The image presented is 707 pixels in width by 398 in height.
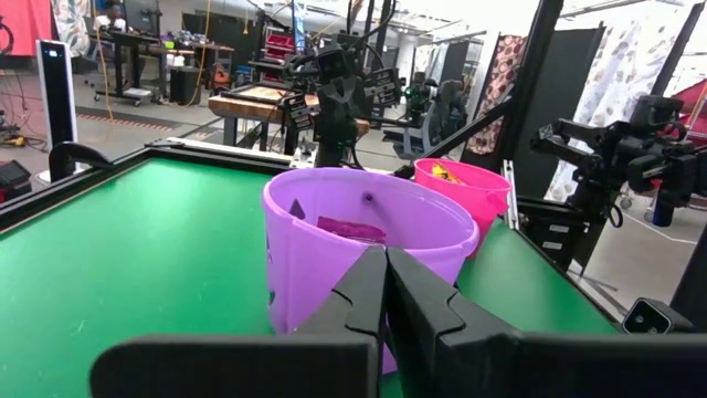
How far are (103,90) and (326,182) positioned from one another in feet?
17.529

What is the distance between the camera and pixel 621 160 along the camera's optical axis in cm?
75.5

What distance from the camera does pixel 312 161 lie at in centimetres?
83.0

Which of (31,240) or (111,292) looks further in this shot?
(31,240)

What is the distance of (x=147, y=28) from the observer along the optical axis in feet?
13.806

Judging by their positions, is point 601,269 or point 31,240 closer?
point 31,240

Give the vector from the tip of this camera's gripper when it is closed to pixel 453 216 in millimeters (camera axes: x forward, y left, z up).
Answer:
(210, -77, 7)

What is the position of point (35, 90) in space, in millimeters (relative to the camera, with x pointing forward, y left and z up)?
(3798, 3435, 1202)

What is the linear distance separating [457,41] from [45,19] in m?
4.322

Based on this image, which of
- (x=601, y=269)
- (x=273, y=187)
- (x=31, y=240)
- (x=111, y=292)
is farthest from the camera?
(x=601, y=269)

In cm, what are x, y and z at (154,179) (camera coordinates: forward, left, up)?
(61.9, 35.1, 3.9)

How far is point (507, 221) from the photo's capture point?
70.8cm

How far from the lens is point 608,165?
0.778 m

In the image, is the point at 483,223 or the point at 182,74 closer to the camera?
the point at 483,223

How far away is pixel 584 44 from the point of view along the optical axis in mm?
3154

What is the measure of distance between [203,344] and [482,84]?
208.52 inches

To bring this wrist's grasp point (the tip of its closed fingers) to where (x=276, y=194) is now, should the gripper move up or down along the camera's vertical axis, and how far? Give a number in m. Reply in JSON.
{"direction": "up", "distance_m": 0.026}

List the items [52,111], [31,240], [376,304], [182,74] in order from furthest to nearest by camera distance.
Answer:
1. [182,74]
2. [52,111]
3. [31,240]
4. [376,304]

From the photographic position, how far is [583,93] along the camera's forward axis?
10.631 feet

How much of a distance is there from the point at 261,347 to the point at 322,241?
19.4 centimetres

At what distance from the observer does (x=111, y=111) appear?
3.993 meters

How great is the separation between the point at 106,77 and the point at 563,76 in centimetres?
508.2

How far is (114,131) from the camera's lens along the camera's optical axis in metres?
3.388

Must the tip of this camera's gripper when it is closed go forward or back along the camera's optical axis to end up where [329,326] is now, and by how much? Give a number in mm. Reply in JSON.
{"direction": "back", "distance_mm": 49}

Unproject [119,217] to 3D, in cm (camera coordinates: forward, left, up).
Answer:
(48.2, 32.1, -2.0)

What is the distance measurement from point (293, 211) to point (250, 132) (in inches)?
76.37

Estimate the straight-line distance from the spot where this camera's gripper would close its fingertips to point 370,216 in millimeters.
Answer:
277
